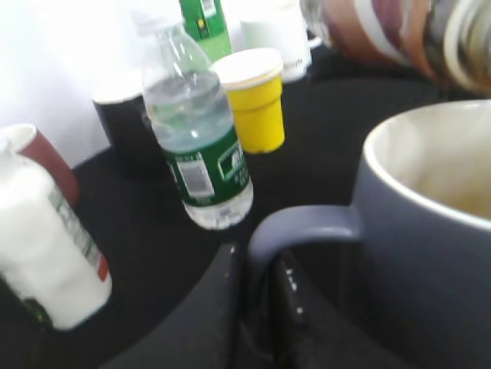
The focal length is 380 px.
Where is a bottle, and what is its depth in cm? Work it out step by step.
Location: (186, 103)
Edge pixels: (151, 126), (226, 100)
Size in pixels = √((226 − 151)² + (126 − 100)²) = 79 px
Real size ≈ 5.6 cm
Depth = focal length × real size / size in pixels = 380 × 5.6 / 79 = 26.9 cm
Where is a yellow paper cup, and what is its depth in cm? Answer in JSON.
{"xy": [248, 73], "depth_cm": 34.6}
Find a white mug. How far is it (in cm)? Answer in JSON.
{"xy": [277, 27], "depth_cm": 47.9}
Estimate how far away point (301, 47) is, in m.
0.501
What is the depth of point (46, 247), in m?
0.226
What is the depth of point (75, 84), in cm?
43.1
